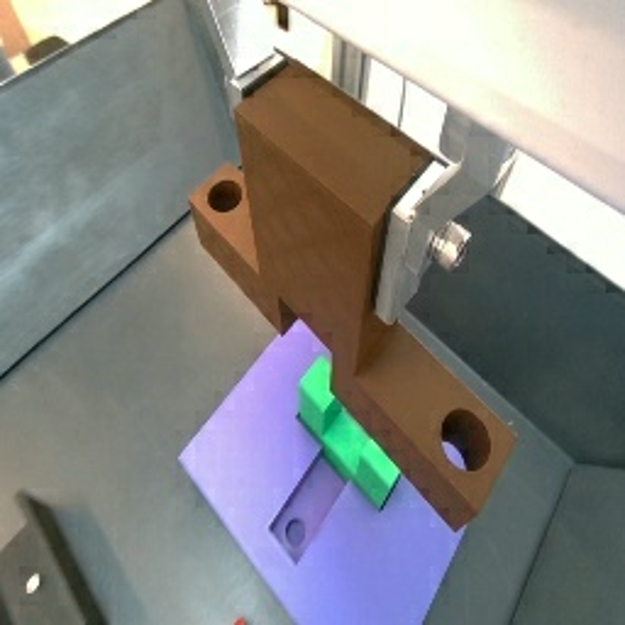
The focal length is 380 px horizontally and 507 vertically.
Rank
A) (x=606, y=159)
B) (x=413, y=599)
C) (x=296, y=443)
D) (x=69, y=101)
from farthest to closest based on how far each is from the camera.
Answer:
(x=69, y=101) > (x=296, y=443) > (x=413, y=599) > (x=606, y=159)

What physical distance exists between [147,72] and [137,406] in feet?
1.06

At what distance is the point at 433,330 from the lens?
1.588 feet

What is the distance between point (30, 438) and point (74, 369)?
0.230ft

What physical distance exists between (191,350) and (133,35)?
1.015 ft

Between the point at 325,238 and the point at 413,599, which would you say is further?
the point at 413,599

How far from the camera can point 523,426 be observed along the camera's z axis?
432 millimetres

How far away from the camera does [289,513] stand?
0.36 m

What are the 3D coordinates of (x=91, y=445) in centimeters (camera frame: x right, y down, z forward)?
(-23.8, 11.1, 42.0)

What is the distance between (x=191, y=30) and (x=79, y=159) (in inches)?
8.13

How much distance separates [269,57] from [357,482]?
285 mm

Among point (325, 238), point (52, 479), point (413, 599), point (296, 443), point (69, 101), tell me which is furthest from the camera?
point (69, 101)

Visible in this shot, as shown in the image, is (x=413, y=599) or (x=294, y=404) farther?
(x=294, y=404)

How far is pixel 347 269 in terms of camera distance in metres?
0.12

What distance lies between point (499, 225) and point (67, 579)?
47.3 centimetres

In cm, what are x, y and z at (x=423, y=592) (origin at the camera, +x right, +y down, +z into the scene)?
(9.9, 17.5, 31.5)

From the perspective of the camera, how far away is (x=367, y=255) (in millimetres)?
112

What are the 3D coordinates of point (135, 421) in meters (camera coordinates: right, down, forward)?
(-0.194, 0.093, 0.432)

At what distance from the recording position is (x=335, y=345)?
16.1cm

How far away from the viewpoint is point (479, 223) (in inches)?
15.58

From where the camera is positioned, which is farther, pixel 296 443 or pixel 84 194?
pixel 84 194

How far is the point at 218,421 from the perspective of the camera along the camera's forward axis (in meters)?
0.38

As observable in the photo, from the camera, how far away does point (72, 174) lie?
458 millimetres
